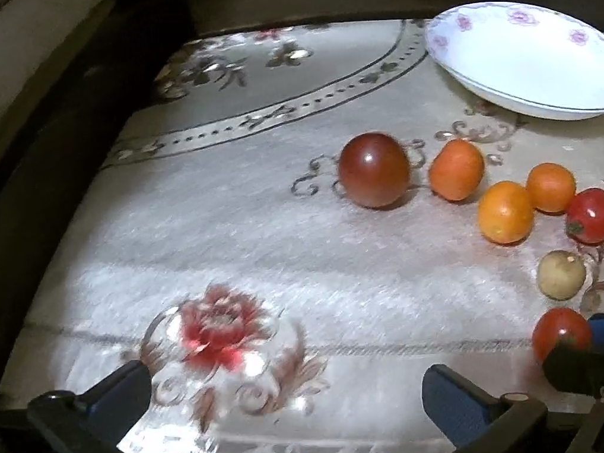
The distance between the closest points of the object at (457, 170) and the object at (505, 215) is 12mm.
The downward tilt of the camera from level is 48°.
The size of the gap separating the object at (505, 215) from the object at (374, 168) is 40mm.
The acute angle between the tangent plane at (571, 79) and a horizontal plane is 8°.
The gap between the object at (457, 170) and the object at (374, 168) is 13mm.
